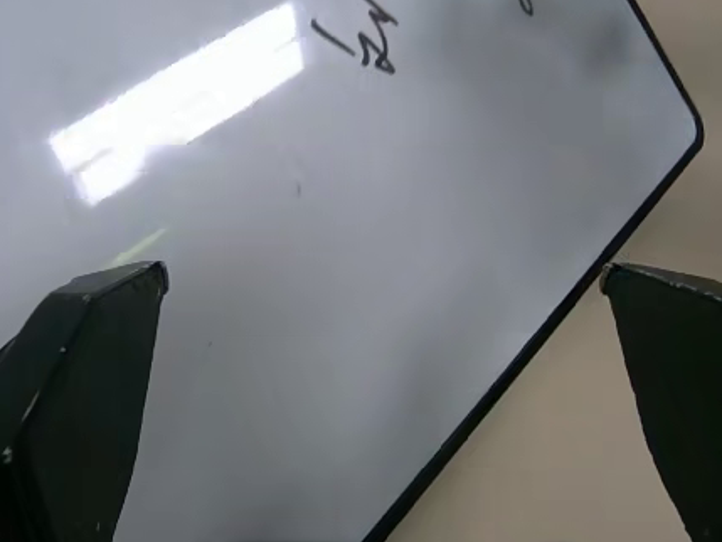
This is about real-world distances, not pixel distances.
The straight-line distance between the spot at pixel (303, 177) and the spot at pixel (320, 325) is 4 centimetres.
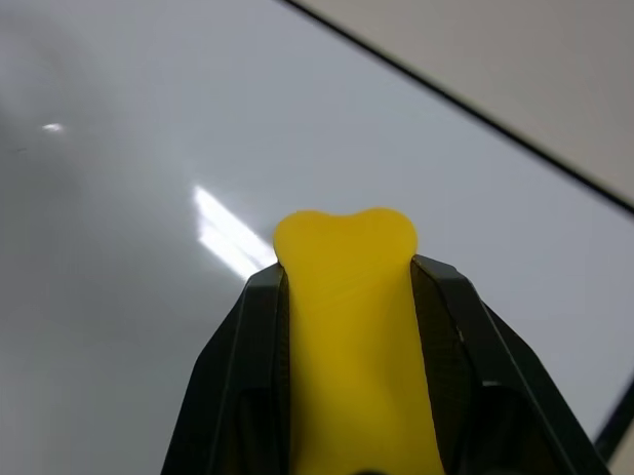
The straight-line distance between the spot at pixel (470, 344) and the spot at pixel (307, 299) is 4 centimetres.
